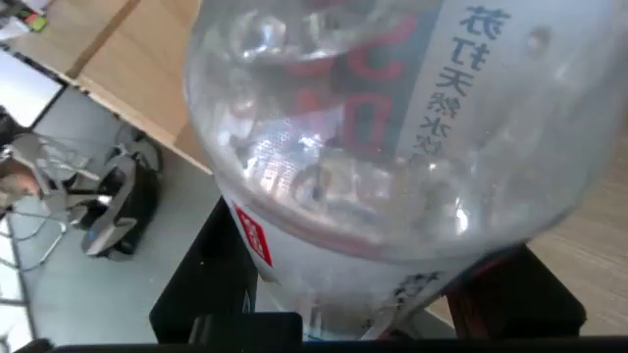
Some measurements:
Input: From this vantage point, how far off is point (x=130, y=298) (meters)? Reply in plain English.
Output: Looking through the camera, point (x=130, y=298) is about 1.707m away.
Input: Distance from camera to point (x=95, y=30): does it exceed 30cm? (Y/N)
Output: Y.
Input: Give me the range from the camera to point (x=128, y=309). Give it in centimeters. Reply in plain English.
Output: Point (x=128, y=309) appears at a camera distance of 166.8cm.
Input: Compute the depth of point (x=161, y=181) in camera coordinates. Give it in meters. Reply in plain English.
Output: Point (x=161, y=181) sits 2.156m from the camera.
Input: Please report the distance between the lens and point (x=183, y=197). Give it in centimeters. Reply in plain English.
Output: Point (x=183, y=197) appears at a camera distance of 193.7cm.
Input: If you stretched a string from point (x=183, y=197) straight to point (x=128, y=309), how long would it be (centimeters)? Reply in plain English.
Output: The straight-line distance between point (x=183, y=197) and point (x=128, y=309) is 65.6cm.
